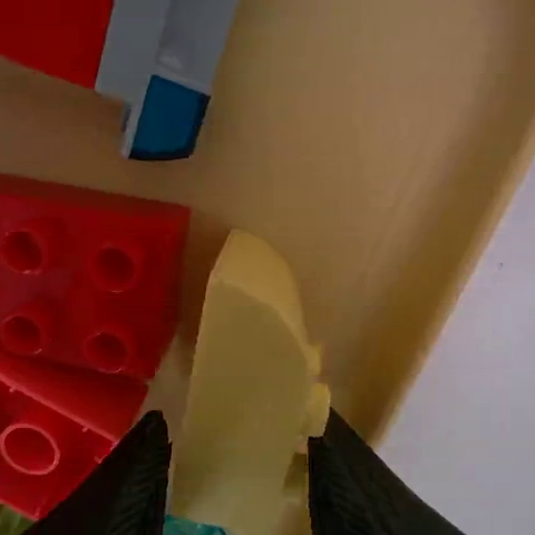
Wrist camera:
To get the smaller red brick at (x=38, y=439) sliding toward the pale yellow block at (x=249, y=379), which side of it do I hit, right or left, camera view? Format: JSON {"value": "left"}
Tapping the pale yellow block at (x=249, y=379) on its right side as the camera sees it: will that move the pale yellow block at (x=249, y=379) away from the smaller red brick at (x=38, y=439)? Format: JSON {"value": "no"}
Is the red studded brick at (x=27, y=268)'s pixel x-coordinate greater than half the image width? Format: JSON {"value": "no"}
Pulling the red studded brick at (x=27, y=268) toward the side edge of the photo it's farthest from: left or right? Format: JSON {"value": "right"}
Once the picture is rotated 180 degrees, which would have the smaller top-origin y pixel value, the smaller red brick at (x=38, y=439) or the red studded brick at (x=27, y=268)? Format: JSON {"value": "the smaller red brick"}
